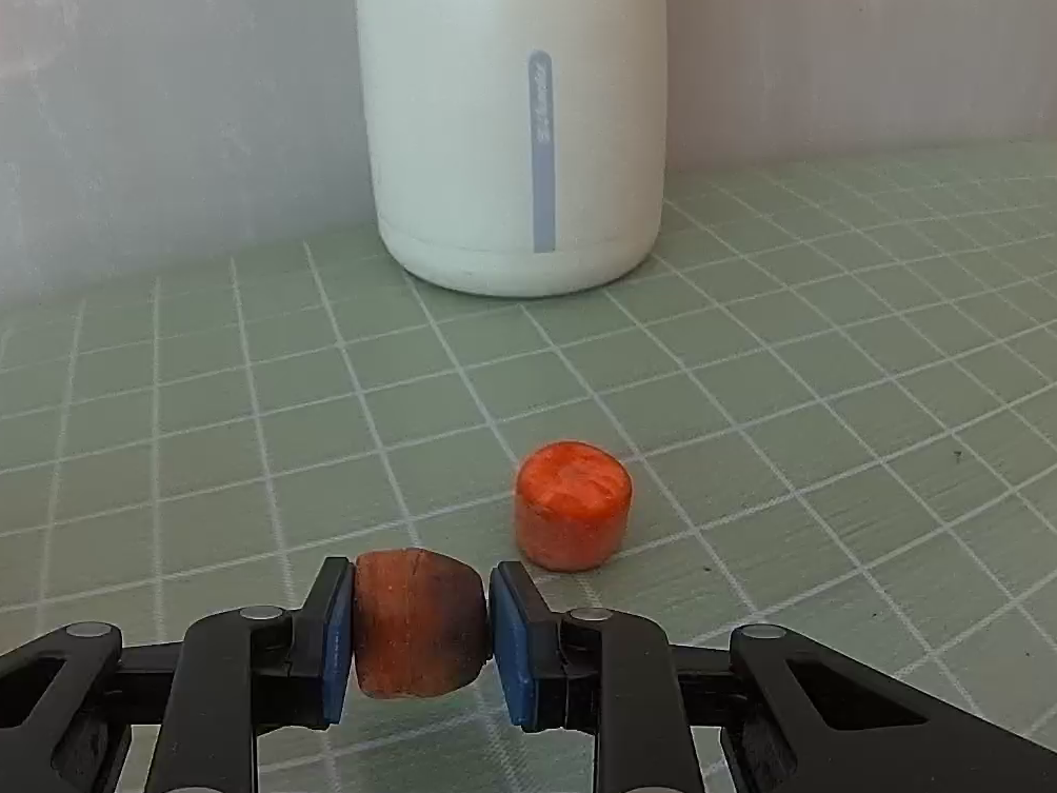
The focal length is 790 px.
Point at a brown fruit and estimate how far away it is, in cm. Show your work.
Location: (422, 626)
Edges: (419, 549), (422, 696)
Span in pixels = √((422 - 419)² + (696 - 549)²) = 147 px
True span ≈ 2.6 cm
Distance from the camera = focal length · true span / span in pixels = 790 · 2.6 / 147 = 14.0 cm
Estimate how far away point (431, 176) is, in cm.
29.8
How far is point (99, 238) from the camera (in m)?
0.389
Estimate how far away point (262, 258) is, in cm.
37.4
